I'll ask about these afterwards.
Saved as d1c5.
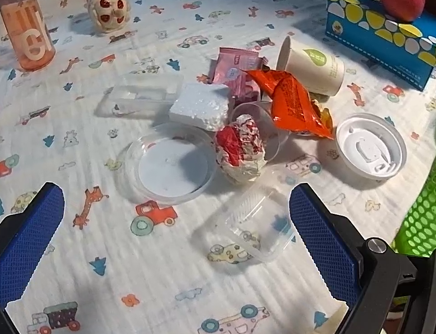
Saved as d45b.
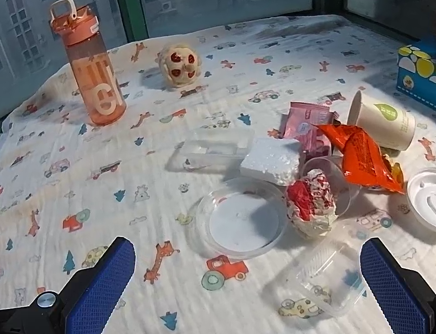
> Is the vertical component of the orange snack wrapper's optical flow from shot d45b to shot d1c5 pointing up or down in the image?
Up.
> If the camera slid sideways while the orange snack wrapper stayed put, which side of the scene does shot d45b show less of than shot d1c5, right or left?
Right.
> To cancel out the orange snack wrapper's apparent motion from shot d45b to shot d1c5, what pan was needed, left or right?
Left.
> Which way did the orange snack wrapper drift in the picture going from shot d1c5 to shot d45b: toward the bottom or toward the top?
Toward the bottom.
